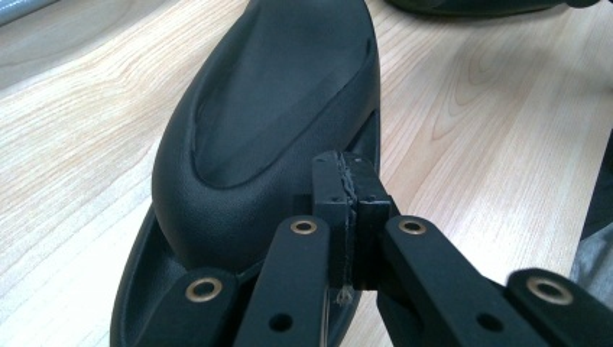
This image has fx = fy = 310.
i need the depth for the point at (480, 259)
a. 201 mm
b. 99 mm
a
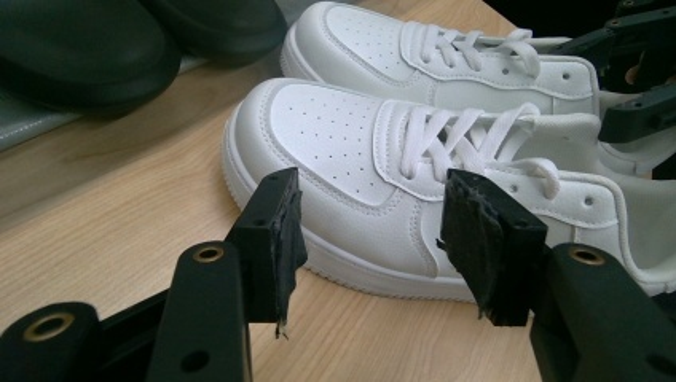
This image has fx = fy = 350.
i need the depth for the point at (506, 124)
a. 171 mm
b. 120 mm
a
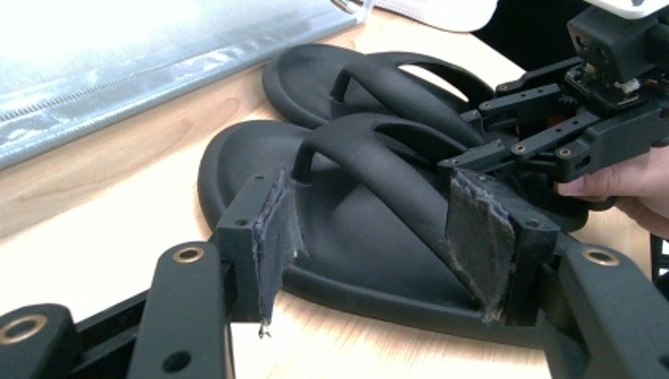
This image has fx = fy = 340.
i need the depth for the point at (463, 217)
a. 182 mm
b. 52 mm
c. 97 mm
c
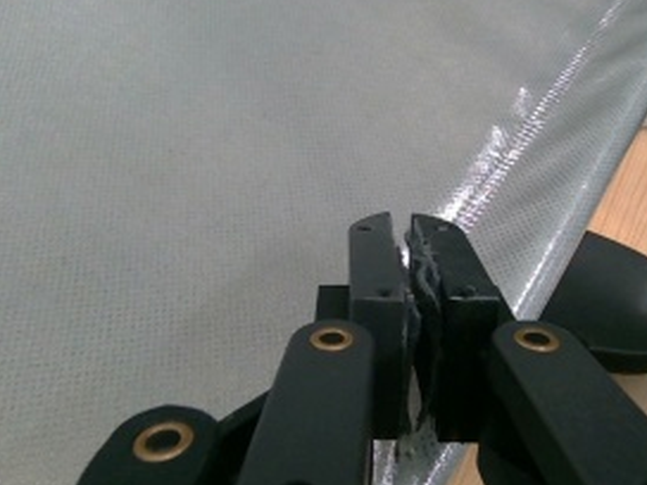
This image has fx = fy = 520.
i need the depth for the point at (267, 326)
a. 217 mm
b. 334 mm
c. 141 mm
c
